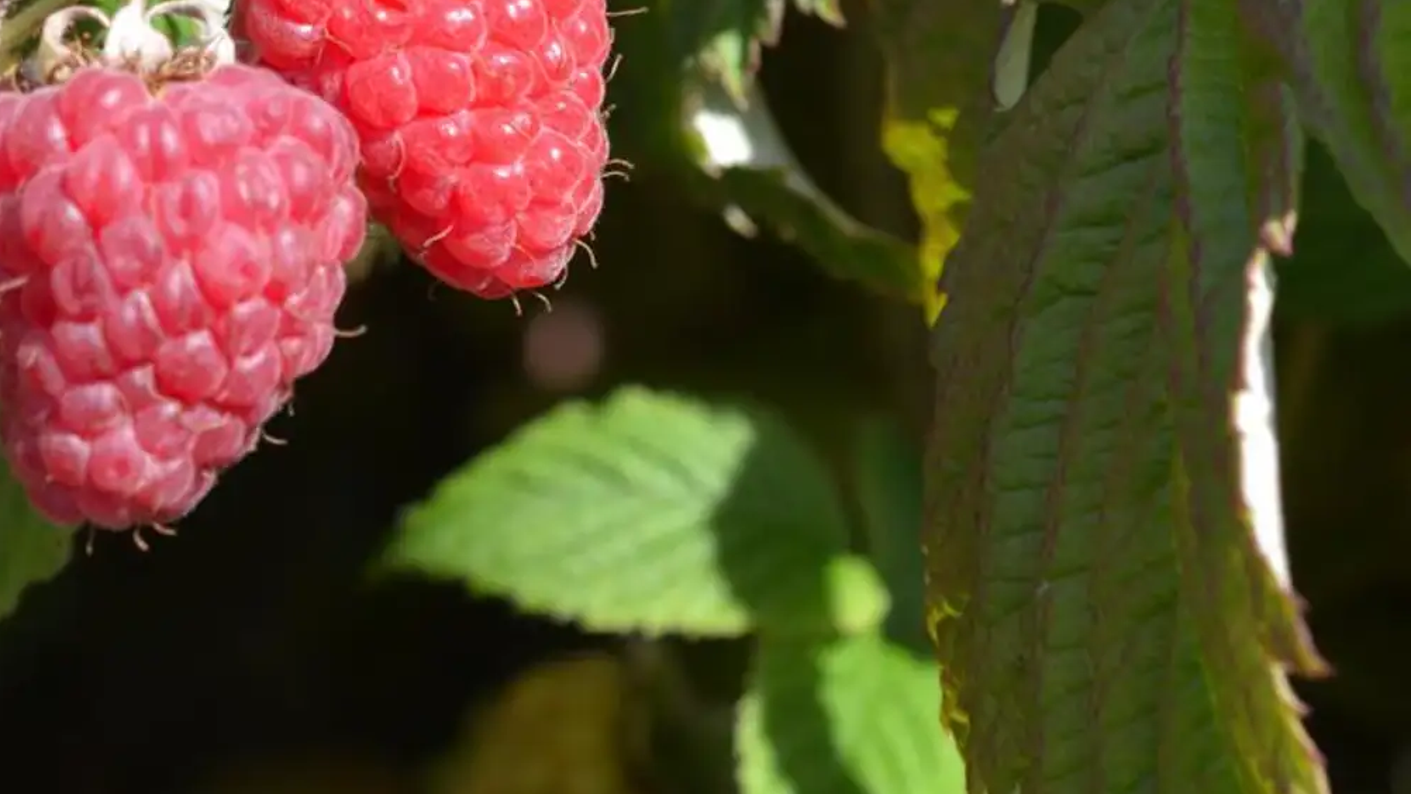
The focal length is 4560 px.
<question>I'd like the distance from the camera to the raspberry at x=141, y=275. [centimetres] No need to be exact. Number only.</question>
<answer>22</answer>
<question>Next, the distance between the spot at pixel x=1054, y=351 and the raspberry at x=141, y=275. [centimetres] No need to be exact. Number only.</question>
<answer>5</answer>
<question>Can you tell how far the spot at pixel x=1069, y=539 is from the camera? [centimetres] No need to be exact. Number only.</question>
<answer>23</answer>
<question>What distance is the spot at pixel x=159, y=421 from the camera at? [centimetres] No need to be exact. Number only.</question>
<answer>22</answer>
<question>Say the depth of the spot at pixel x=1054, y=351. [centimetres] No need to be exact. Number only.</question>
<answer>24</answer>
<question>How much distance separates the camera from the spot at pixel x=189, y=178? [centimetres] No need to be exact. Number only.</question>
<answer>22</answer>
